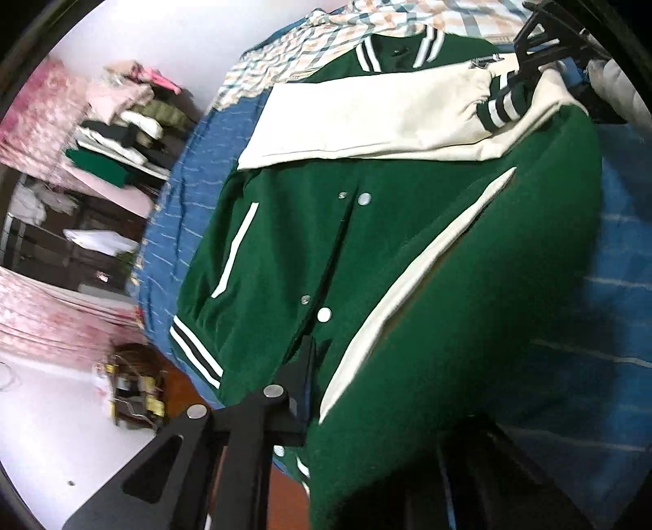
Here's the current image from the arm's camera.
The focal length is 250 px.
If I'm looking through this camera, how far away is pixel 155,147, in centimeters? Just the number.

116.2

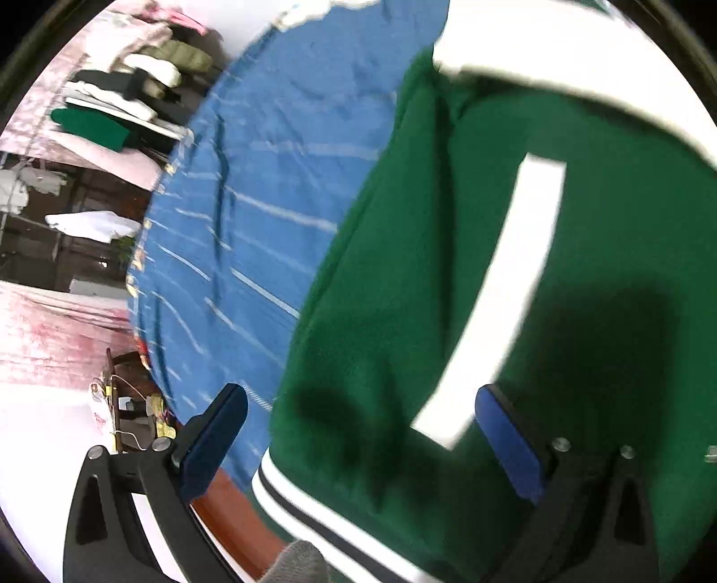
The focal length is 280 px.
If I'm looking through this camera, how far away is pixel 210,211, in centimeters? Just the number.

26.9

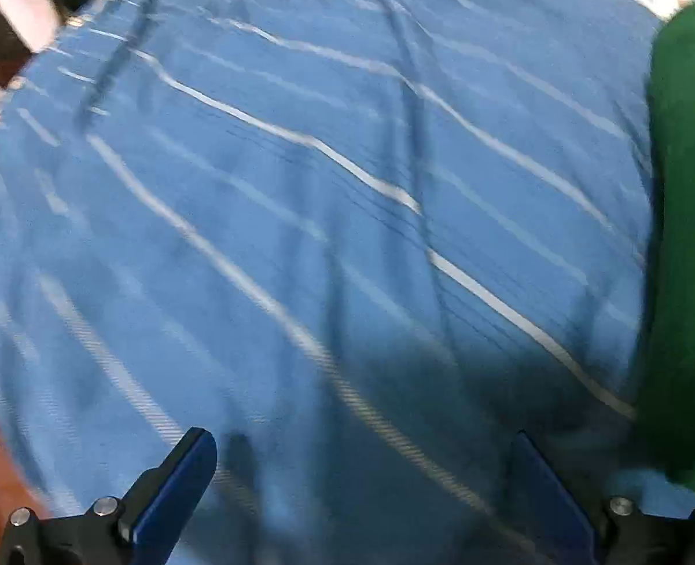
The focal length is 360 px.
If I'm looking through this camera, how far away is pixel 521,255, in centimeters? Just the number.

10.8

